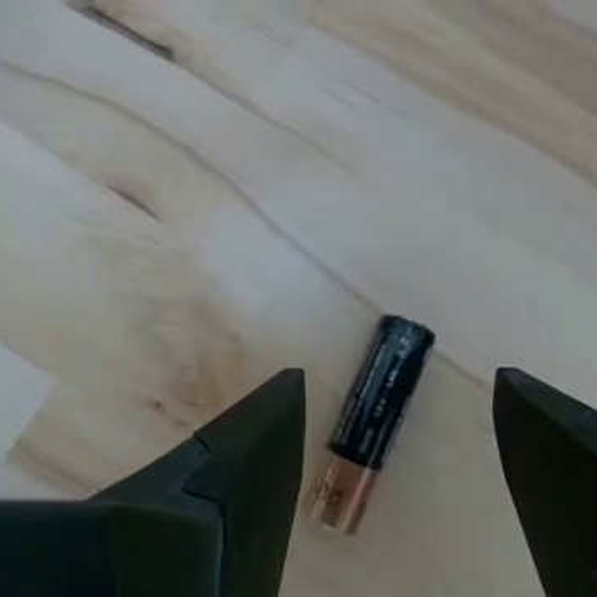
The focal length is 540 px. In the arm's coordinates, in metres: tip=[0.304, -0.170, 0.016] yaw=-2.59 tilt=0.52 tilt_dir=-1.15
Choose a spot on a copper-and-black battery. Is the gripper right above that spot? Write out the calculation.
Copper-and-black battery: at (385, 382)
Spot straight below the gripper: (390, 392)
Error right in the image ≈ -0.001 m
Error up in the image ≈ 0.002 m
Image right, in the arm's axes = (cos(yaw), sin(yaw)) = (cos(-2.59), sin(-2.59)) = (-0.852, -0.524)
Image up, in the arm's axes = (-sin(yaw), cos(yaw)) = (0.524, -0.852)
Move = error right * image right + error up * image up = -0.001 * (-0.852, -0.524) + 0.002 * (0.524, -0.852) = (0.002, -0.001) m
Goal = tip + move = (0.304, -0.170) + (0.002, -0.001) = (0.306, -0.171) m
Length of the move = sqrt(0.002^2 + (-0.001)^2) = 0.002 m
Lined up (within 0.02 m)? 0.002 < 0.02, so yes
